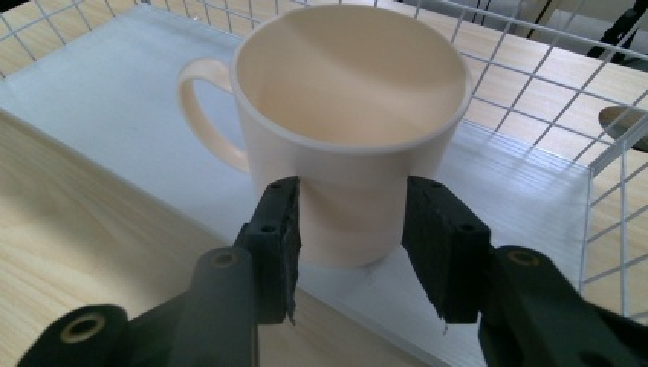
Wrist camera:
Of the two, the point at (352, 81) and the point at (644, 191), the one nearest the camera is the point at (352, 81).
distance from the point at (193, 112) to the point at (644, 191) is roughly 27.2 cm
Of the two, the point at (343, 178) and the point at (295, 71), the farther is the point at (295, 71).
